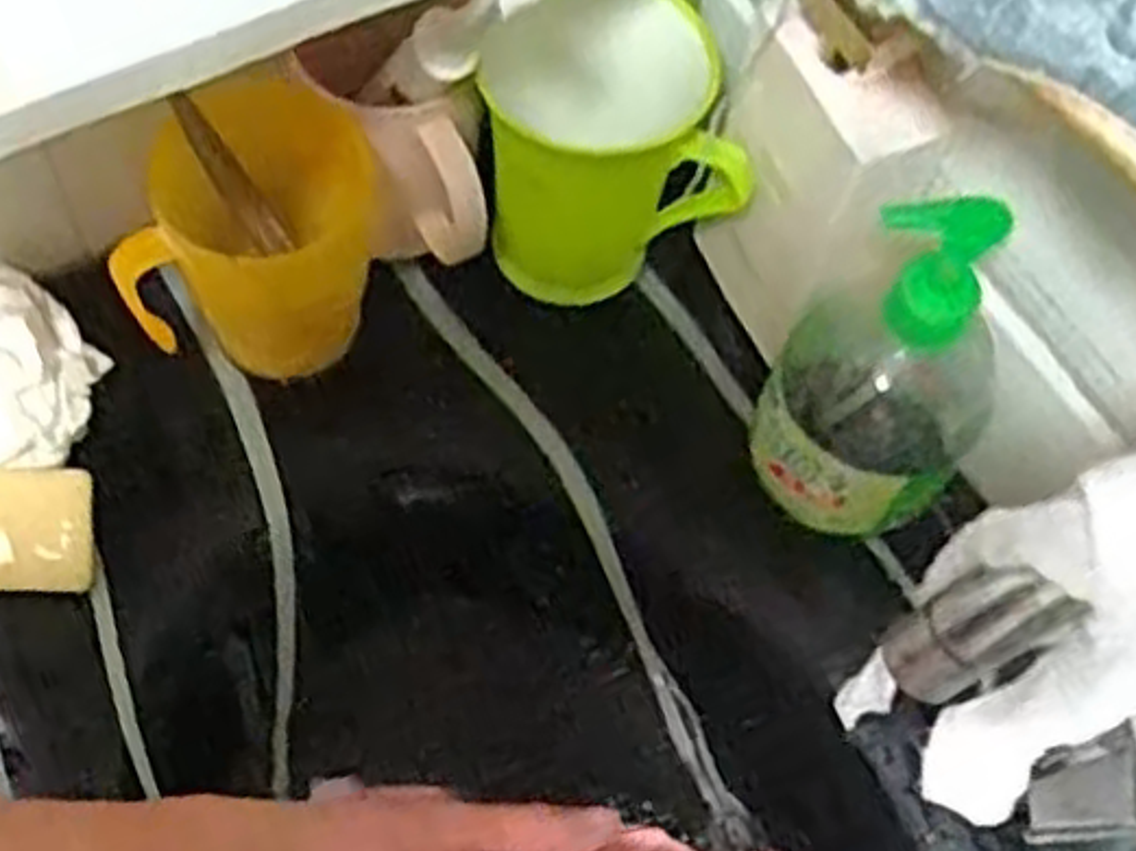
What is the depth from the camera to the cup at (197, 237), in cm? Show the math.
Opposite edges: (260, 68), (260, 382)
Physical span across the view ≈ 13.8 cm
Apparent span = 382 - 68 = 314 px
Focal length ≈ 1330 px
Distance from the camera = focal length · physical span / apparent span = 1330 · 13.8 / 314 = 58.5 cm
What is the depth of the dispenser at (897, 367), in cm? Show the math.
Opposite edges: (984, 195), (814, 533)
Physical span across the view ≈ 14.6 cm
Apparent span = √((984 - 814)² + (533 - 195)²) = 378 px
Distance from the camera = focal length · physical span / apparent span = 1330 · 14.6 / 378 = 51.4 cm
